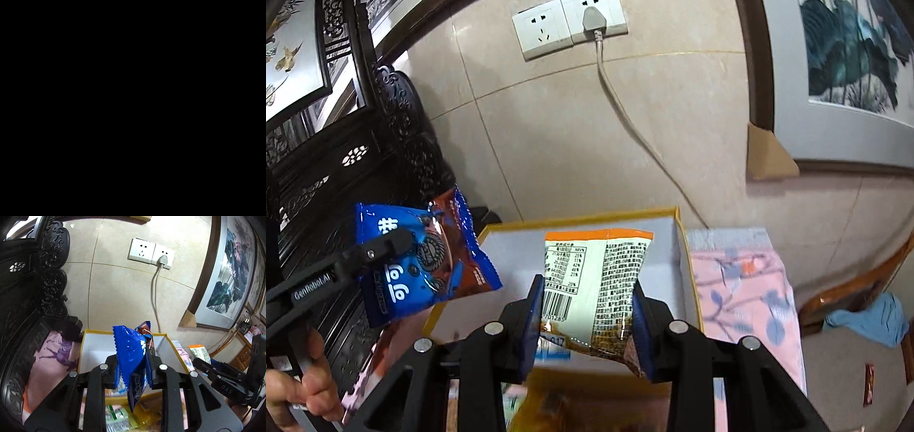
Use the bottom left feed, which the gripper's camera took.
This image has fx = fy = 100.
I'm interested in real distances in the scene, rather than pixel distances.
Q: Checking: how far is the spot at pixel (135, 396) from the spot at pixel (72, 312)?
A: about 450 mm
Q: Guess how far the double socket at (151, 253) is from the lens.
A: about 312 mm
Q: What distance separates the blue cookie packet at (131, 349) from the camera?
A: about 92 mm
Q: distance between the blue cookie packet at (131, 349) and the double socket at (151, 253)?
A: about 360 mm
